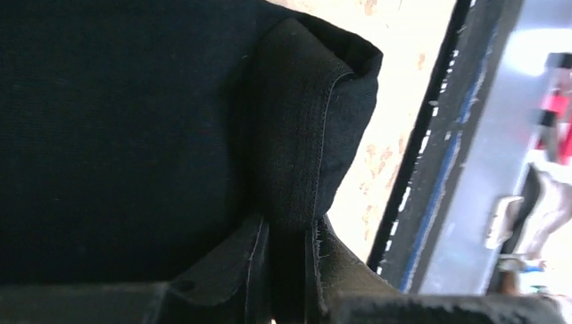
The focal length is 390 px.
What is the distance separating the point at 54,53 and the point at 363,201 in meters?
0.190

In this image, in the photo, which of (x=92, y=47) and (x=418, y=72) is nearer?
(x=92, y=47)

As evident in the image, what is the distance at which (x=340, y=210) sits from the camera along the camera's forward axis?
0.726 feet

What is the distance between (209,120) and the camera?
0.122m

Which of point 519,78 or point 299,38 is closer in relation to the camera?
point 299,38

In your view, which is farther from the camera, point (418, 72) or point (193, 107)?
point (418, 72)

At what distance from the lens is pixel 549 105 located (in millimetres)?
704

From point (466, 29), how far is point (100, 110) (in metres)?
0.275

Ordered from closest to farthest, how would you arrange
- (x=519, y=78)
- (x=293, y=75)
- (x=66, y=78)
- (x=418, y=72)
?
(x=66, y=78), (x=293, y=75), (x=418, y=72), (x=519, y=78)

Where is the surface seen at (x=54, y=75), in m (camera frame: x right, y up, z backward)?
(-0.052, 0.020, -0.089)

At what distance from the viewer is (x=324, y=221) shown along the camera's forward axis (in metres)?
0.119

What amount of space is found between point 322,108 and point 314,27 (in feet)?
0.141

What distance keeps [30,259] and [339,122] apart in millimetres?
88

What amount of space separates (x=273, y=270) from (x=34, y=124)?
0.073 metres

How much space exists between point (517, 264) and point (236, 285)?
3.691ft

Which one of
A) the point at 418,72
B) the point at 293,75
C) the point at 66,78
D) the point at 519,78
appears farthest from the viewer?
the point at 519,78

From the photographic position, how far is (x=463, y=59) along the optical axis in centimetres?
29.1

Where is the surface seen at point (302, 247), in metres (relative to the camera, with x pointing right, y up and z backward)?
(0.005, -0.025, -0.116)

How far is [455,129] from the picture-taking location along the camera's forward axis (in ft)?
1.052

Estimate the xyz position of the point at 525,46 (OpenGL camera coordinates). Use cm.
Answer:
(28.2, 13.5, -42.8)

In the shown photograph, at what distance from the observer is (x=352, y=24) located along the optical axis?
0.178 m

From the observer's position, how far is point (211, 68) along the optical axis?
11.8 cm

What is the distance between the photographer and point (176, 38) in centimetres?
10.8
